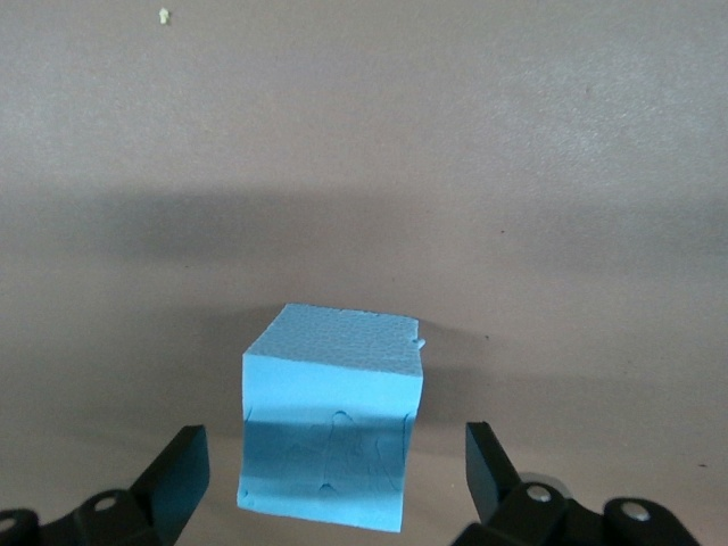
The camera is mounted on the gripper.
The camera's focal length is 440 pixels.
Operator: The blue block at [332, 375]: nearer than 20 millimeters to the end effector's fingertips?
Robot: no
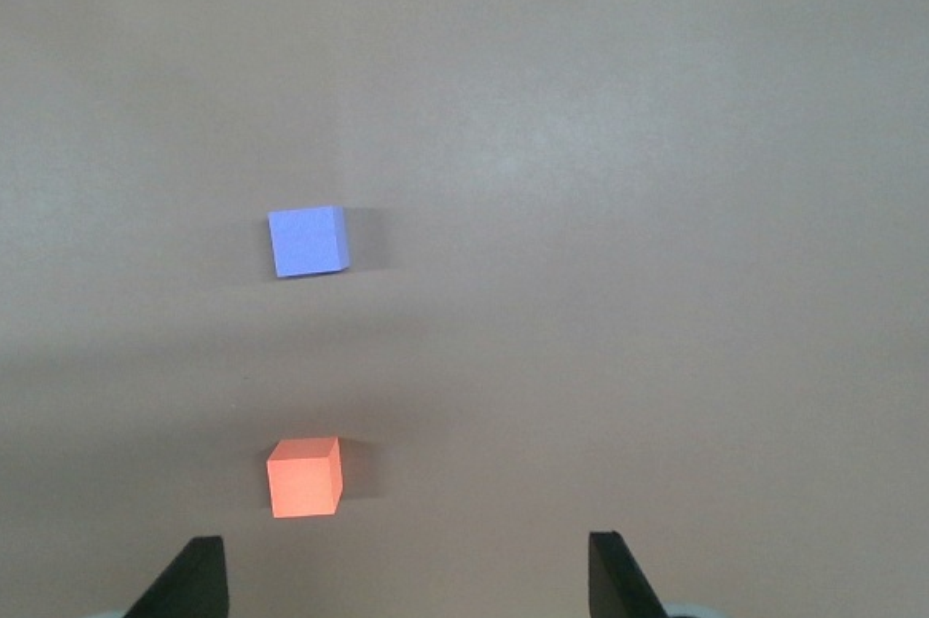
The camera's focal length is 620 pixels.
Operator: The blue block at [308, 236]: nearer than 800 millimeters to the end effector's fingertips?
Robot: yes
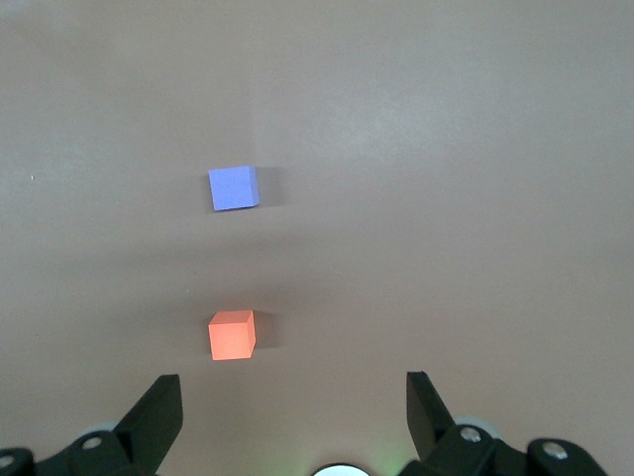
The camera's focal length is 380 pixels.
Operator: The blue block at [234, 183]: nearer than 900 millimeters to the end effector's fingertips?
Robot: yes
